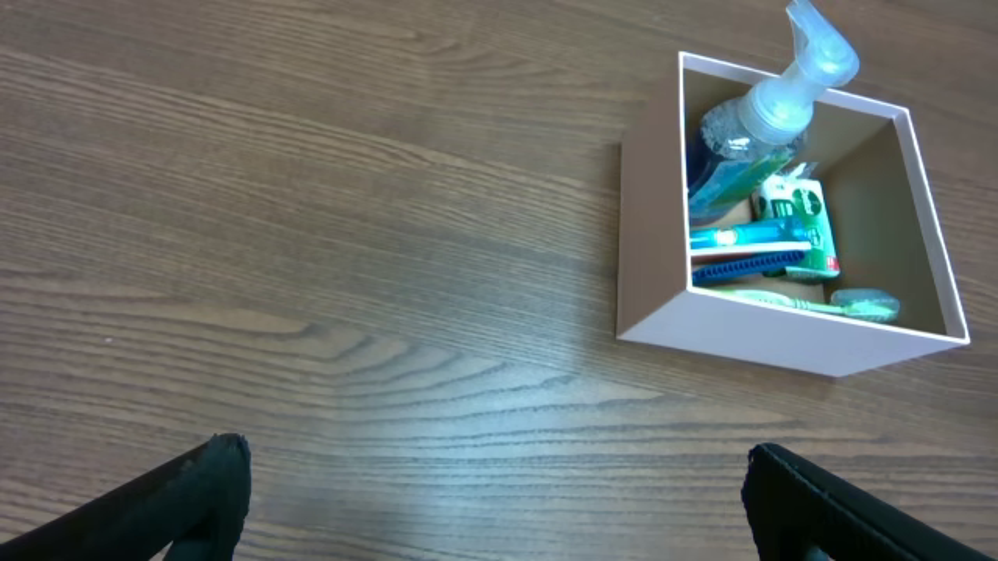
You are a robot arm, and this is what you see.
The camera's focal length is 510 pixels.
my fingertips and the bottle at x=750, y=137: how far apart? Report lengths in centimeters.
31.2cm
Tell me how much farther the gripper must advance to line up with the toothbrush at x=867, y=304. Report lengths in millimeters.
242mm
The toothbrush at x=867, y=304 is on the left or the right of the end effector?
right
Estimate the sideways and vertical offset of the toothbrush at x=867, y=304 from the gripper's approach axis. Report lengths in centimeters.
26.0cm right / 9.8cm down
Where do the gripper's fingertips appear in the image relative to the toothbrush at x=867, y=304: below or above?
below
